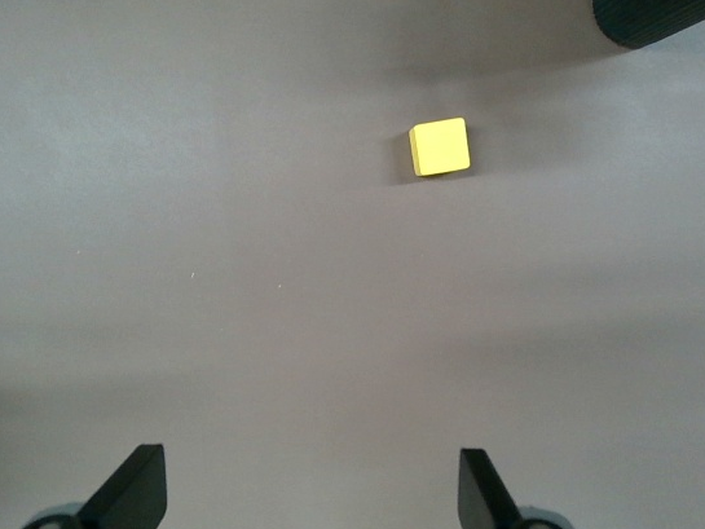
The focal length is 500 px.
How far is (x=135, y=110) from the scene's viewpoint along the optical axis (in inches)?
21.19

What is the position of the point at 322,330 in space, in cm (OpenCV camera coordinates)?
(-3.4, 7.6, 57.5)

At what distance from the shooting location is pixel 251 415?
0.592m

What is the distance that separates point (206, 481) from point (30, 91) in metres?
0.488

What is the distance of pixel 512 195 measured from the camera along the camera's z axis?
55.1cm

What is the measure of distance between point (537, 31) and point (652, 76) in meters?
0.132

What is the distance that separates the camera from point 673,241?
0.557m

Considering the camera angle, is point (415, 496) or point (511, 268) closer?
point (511, 268)

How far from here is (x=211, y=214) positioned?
0.555m

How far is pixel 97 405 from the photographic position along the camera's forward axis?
23.27 inches

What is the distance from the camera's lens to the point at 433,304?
570 mm

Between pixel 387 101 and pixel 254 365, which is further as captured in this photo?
pixel 254 365

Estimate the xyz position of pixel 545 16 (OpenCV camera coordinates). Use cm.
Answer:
(19.9, -25.7, 52.3)

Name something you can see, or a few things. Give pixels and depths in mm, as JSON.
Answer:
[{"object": "block", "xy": [439, 148], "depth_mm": 497}]

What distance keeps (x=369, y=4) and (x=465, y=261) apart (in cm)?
29.0

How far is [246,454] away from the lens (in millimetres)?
600

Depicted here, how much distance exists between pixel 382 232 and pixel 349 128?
0.117 metres

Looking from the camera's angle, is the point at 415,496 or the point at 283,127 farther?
the point at 415,496
